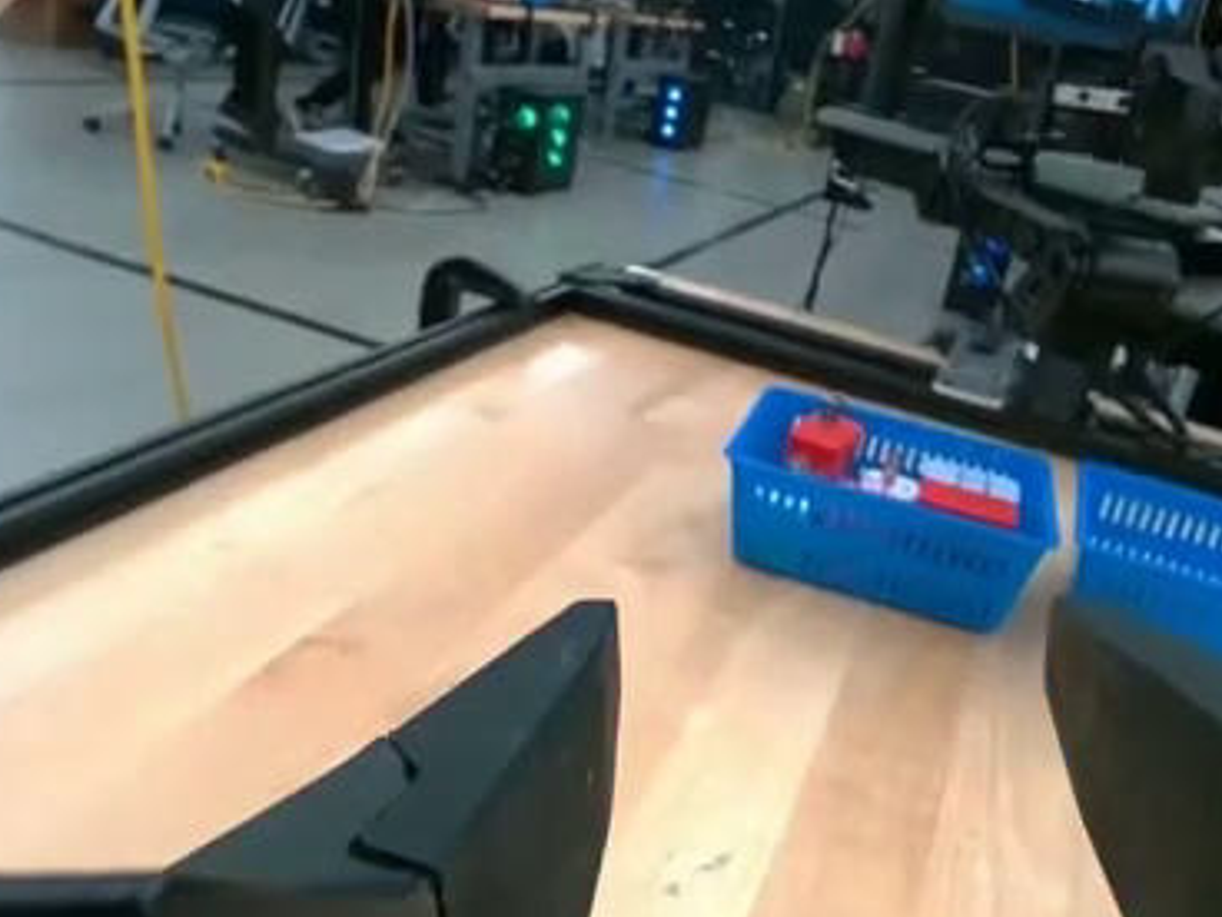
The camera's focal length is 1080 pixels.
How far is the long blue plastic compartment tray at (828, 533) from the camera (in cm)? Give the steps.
Real size ≈ 14.1 cm
Edge pixels: (730, 465), (1044, 553)
Size in the image = √((1044 − 730)² + (553 − 465)²) = 326 px
Depth = focal length × real size ÷ size in the image = 1080 × 14.1 ÷ 326 = 46.7 cm
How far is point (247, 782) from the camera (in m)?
0.32
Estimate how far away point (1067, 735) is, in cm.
10.1
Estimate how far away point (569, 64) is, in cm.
509.0
